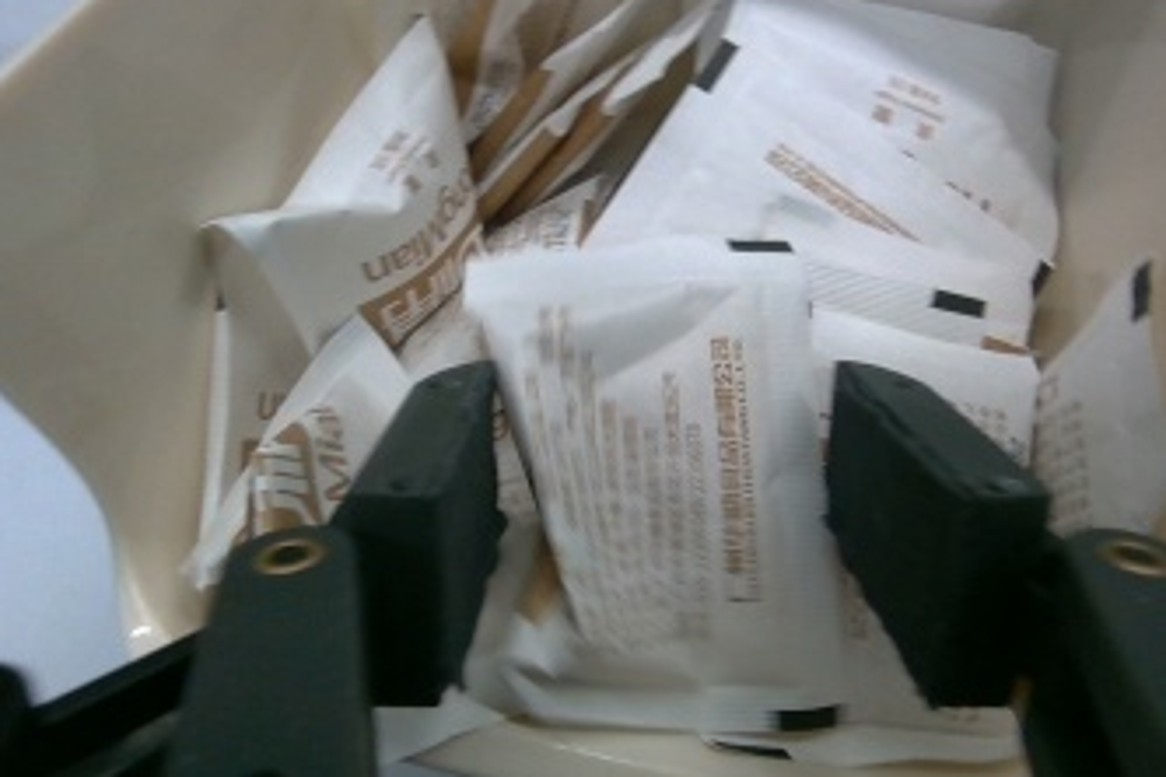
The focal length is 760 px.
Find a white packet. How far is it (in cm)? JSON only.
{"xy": [1104, 446], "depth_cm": 9.9}
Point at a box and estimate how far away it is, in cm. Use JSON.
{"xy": [145, 131], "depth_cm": 9.1}
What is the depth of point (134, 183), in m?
0.091
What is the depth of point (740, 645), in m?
0.092
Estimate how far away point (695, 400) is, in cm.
9.0
